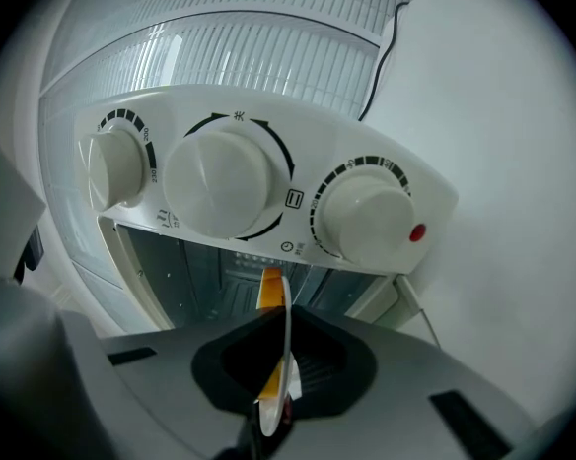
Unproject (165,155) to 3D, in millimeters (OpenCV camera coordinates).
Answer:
(-51, -32, 48)

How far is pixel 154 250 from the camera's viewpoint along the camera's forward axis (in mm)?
118

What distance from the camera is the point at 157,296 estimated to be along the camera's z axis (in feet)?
0.421

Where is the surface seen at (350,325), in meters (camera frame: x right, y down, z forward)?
(0.034, 0.051, 0.069)

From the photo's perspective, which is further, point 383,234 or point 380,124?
point 380,124

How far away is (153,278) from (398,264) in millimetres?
222

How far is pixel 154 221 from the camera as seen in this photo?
0.063 m

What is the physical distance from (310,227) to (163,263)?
167 millimetres

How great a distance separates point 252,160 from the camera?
40 millimetres

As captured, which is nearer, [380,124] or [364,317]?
[364,317]

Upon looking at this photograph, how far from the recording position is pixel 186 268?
18.5 centimetres

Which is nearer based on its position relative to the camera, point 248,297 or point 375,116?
point 375,116

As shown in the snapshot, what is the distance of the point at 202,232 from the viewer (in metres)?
0.049

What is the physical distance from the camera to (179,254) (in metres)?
0.161

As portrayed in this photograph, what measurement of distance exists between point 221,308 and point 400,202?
0.405 meters

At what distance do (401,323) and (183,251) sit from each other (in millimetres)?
243

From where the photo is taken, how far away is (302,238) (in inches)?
2.85

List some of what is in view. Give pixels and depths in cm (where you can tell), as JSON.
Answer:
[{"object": "plate", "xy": [286, 361]}, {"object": "control panel", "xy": [266, 179], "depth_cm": 4.6}]
